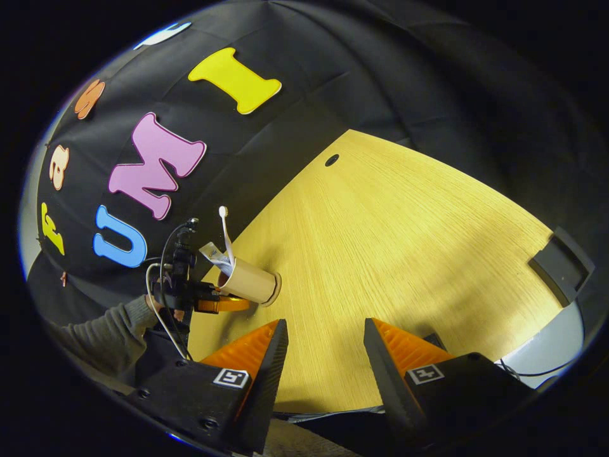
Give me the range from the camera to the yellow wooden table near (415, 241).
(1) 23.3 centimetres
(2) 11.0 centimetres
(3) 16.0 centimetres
1
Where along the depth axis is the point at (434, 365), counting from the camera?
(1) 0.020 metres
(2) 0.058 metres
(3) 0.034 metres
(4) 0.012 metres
2
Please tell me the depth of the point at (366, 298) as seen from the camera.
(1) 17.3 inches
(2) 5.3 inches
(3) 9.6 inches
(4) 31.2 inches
3
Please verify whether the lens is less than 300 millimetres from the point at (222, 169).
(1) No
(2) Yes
1
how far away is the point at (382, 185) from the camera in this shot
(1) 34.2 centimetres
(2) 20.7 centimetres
1
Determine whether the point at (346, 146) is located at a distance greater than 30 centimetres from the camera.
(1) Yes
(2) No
1
